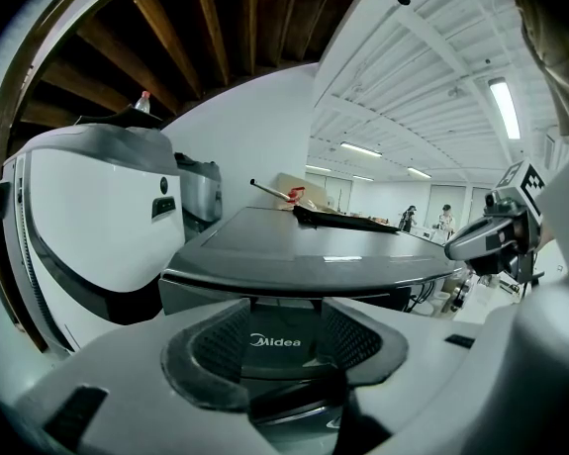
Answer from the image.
Tell me the distance between the camera and point (366, 183).
Estimated at 518.2 cm.

Camera-wise, the Midea logo @ (274, 343) or the washing machine @ (307, 256), which is closer?
the Midea logo

Camera-to-point (248, 141) range?
130.3 cm, roughly.

How far from the camera would you say point (217, 175) is?
The camera is 102.8 cm from point (217, 175).

